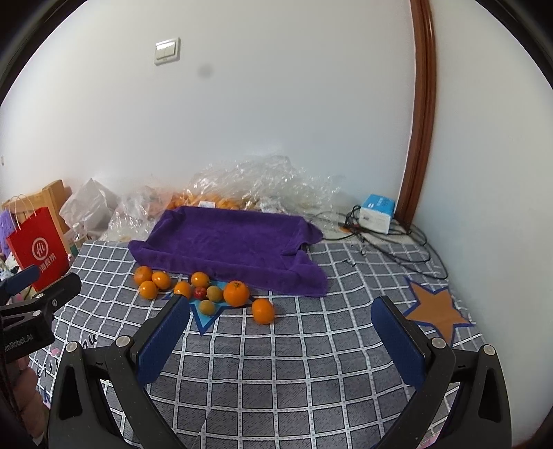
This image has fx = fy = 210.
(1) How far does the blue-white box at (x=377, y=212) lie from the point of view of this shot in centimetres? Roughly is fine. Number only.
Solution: 52
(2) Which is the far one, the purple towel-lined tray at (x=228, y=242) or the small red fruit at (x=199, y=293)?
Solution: purple towel-lined tray
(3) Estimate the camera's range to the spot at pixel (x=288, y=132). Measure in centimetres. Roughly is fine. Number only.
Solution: 57
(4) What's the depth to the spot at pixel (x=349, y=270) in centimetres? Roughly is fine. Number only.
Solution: 40
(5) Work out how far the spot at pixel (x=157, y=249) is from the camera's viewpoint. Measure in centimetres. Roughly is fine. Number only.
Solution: 41
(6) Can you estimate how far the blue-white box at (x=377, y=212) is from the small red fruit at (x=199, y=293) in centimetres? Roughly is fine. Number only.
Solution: 46
